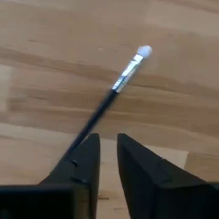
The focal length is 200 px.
Along the approach axis, how far is the dark-handled brush at (110, 96) ahead of the jaws? Something like 53 mm.
